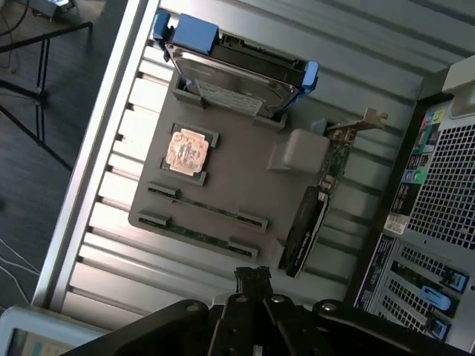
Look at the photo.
### Does the width of the processor chip exceed 0.94 inches? Reply YES or NO.
YES

### Quick one: depth of the processor chip, in inches? A rough figure will do.
Around 13 inches.

